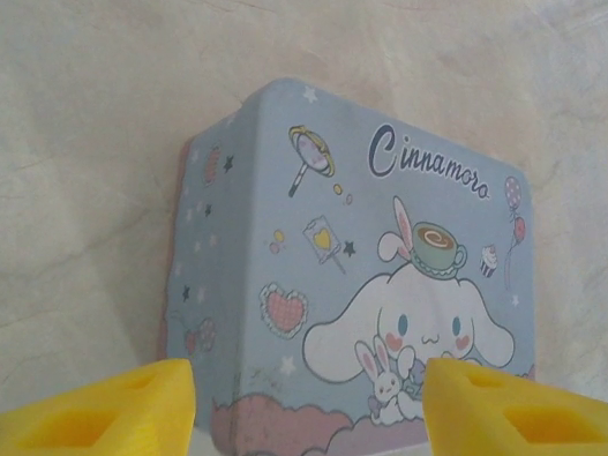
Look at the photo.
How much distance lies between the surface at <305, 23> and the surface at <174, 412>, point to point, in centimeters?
23.5 centimeters

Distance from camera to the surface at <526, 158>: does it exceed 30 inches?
nope

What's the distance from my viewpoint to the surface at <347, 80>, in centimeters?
27.6 centimeters

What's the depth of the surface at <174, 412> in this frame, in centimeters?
8.3 centimeters

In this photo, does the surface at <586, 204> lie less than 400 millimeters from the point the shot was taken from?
nope

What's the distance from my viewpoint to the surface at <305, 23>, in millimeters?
260 millimeters

